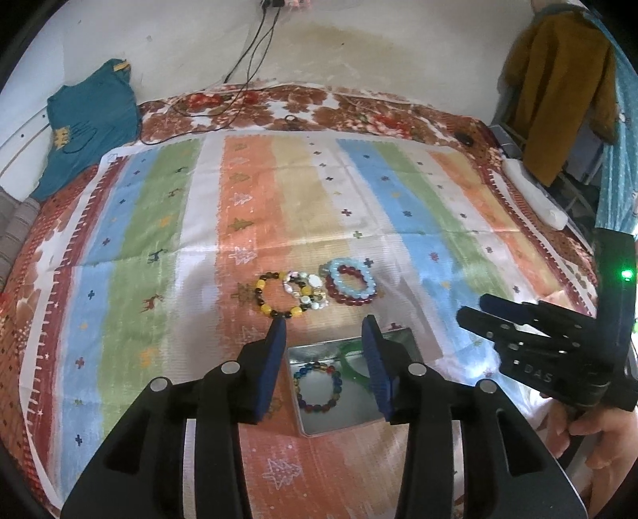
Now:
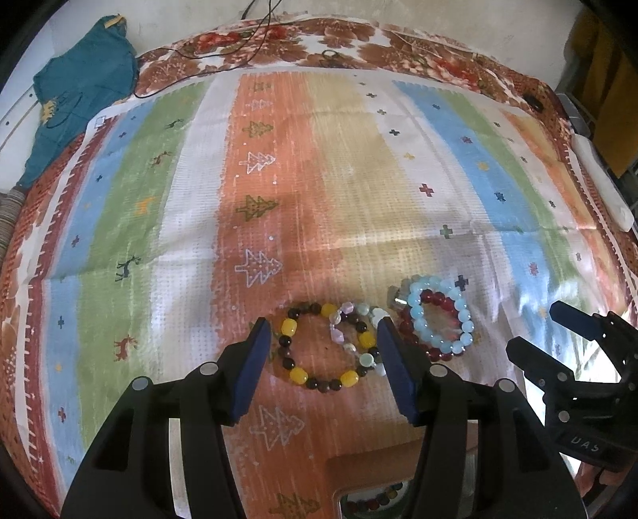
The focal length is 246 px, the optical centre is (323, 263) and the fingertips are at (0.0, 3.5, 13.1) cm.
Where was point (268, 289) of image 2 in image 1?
[249, 266]
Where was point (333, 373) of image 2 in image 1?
[286, 308]
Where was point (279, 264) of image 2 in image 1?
[255, 254]
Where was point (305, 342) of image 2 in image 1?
[270, 292]
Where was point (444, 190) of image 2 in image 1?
[360, 211]
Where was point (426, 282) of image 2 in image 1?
[341, 260]
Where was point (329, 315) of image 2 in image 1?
[283, 278]
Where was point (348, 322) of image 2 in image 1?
[295, 282]
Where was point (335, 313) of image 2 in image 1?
[287, 277]
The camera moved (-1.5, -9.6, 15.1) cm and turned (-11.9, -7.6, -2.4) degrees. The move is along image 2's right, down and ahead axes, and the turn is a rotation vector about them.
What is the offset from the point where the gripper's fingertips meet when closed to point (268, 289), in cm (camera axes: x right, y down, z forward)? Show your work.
Same point in image 1: (249, 266)
Lens distortion: small
Without the rotation = (249, 266) rotated by (11.9, 7.6, 2.4) degrees = (283, 213)
Parallax in y = 213 − 289 = -76 px
Pixels from centre = 213 − 263 = -50 px
Depth = (focal length × move down − pixels from centre × move ahead) ÷ parallax = (246 × (-9.6) − (-50) × 15.1) ÷ (-76) = (-2361.6 − (-755)) ÷ (-76) = -1606.6 ÷ (-76) = 21.1 cm
Right of the camera = (x − centre x) × depth ÷ focal length = (268 − 323) × 21.1 ÷ 246 = -4.7 cm
Down from the camera = (y − centre y) × depth ÷ focal length = (289 − 263) × 21.1 ÷ 246 = 2.2 cm
Offset = (right, down, depth) − fingertips = (-4.7, 2.2, 21.1) − (0.0, 3.5, 13.1) = (-4.7, -1.3, 8.0) cm
Between the fingers? no
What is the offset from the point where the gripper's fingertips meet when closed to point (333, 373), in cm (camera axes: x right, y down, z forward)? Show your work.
Same point in image 1: (286, 308)
Lens distortion: small
Without the rotation = (286, 308) rotated by (11.9, 7.6, 2.4) degrees = (319, 255)
Parallax in y = 255 − 373 = -118 px
Pixels from centre = 255 − 263 = -8 px
Depth = (focal length × move down − pixels from centre × move ahead) ÷ parallax = (246 × (-9.6) − (-8) × 15.1) ÷ (-118) = (-2361.6 − (-120.8)) ÷ (-118) = -2240.8 ÷ (-118) = 19.0 cm
Right of the camera ≈ 0.8 cm
Down from the camera ≈ 9.1 cm
Offset = (right, down, depth) − fingertips = (0.8, 9.1, 19.0) − (0.0, 3.5, 13.1) = (0.8, 5.6, 5.9) cm
Between the fingers? no
